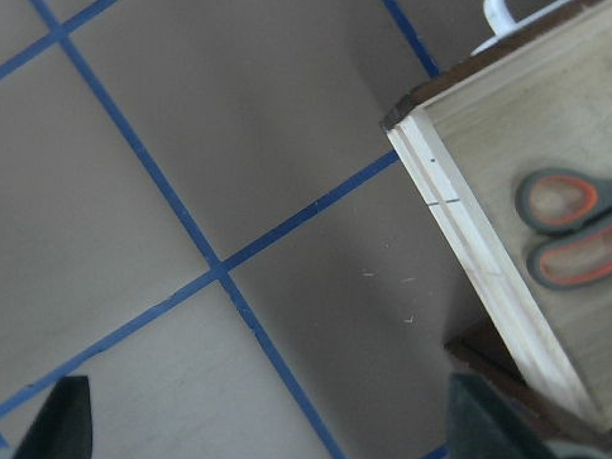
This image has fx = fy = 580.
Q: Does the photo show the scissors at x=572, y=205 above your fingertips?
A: Yes.
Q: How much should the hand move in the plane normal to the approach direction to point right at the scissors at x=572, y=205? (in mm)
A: 212 mm right, 44 mm up.
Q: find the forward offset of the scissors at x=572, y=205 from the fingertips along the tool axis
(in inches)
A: Approximately 8.5 in.
